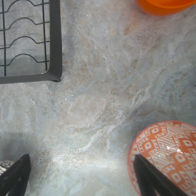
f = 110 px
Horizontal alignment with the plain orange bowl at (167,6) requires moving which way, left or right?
right

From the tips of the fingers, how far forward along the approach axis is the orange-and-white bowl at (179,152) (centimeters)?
6.0 cm

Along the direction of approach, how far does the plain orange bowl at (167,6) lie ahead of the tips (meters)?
0.129 m

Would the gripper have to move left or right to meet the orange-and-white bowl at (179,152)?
right

